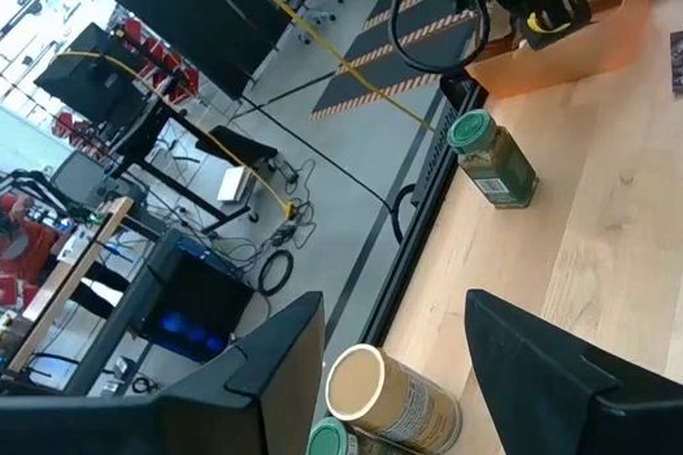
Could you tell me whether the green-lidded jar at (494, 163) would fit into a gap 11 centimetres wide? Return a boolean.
true
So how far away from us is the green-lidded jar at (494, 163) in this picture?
15.6 inches
